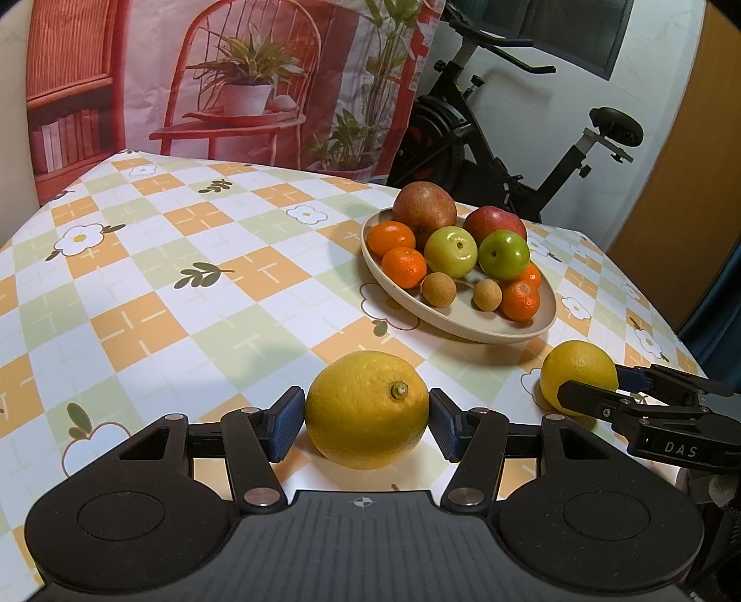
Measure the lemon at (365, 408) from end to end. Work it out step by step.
True size ≈ 4.8 cm
Endpoints: (334, 362), (398, 458)
Size in the image = √((398 − 334)² + (458 − 362)²) = 115 px
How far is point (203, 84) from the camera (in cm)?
58.7
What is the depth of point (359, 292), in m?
0.274
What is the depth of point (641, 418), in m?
0.139
